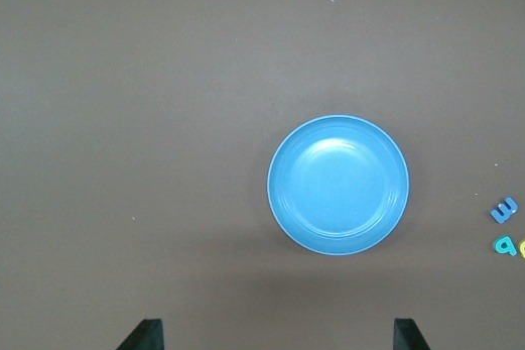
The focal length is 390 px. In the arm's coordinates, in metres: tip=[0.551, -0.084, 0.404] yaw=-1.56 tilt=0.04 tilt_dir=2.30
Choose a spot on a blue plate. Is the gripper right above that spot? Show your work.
Blue plate: pixel (338, 178)
Going straight down, the gripper lands at: (305, 191)
Offset right in the picture ≈ 0.046 m
Offset up in the picture ≈ 0.019 m
Picture right, in the arm's axes = (cos(yaw), sin(yaw)) = (cos(-1.56), sin(-1.56)) = (0.011, -1.000)
Picture up, in the arm's axes = (-sin(yaw), cos(yaw)) = (1.000, 0.011)
Move = offset right · picture right + offset up · picture up = 0.046 · (0.011, -1.000) + 0.019 · (1.000, 0.011) = (0.020, -0.046) m
Target = tip + move = (0.551, -0.084) + (0.020, -0.046) = (0.571, -0.130) m
Distance to move = √(0.020² + (-0.046)²) = 0.050 m
Lined up (within 0.02 m)? 0.050 ≥ 0.02, so no
